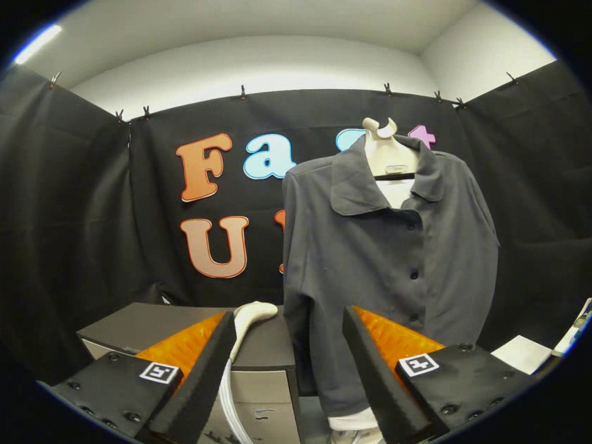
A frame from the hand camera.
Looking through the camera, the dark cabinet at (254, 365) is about 33.2 cm away.
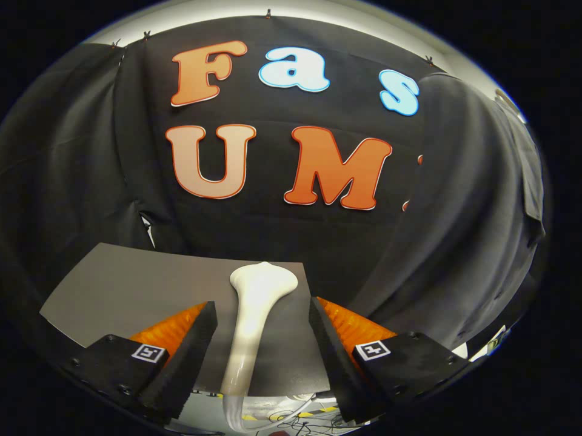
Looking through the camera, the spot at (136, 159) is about 58.5 cm away.
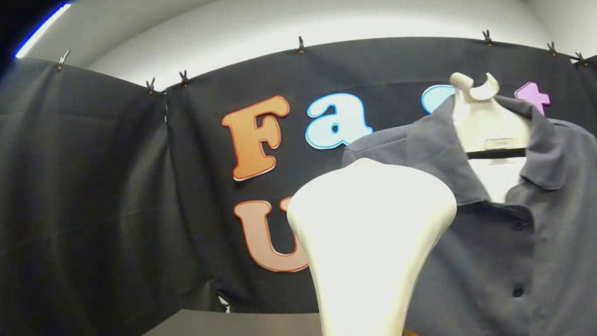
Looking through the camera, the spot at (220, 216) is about 113.2 cm away.
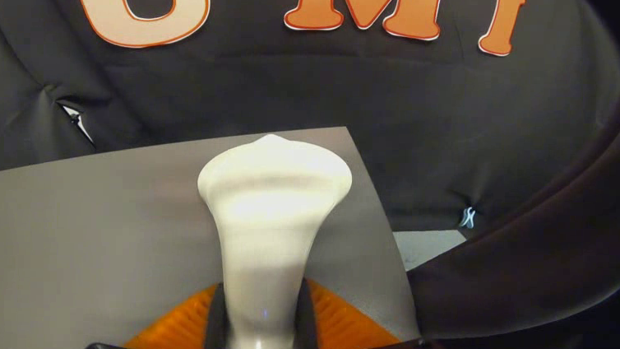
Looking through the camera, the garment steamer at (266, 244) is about 14.6 cm away.
